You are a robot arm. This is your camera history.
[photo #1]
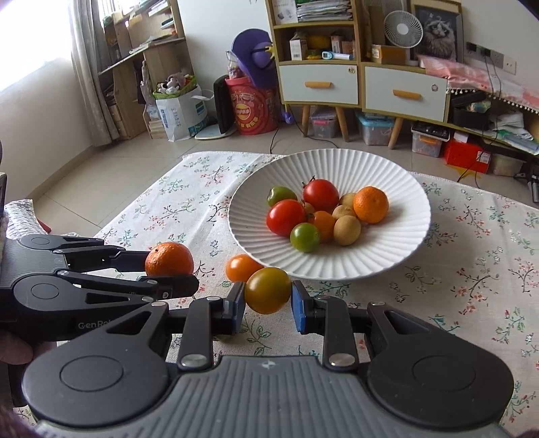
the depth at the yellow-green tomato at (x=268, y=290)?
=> 132 mm
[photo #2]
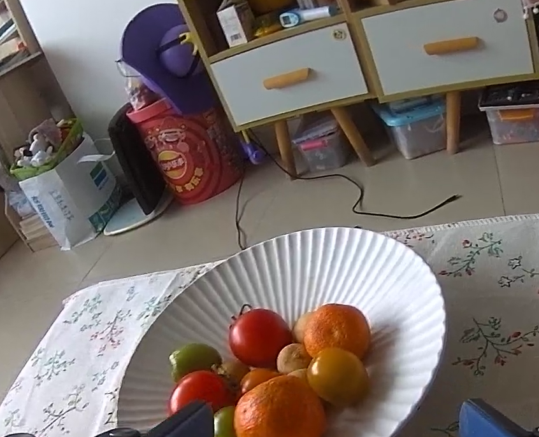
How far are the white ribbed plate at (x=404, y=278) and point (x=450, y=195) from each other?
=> 800 mm
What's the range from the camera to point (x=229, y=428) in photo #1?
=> 35 mm
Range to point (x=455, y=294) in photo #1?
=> 185 mm
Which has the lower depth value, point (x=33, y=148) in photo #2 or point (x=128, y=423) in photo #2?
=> point (x=128, y=423) in photo #2
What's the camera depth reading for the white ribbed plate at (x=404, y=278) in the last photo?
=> 272 mm
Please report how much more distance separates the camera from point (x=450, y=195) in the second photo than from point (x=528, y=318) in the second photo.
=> 743 mm
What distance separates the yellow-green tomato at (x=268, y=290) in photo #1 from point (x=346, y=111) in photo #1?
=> 1174 mm
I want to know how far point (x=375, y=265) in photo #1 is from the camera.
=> 184 mm
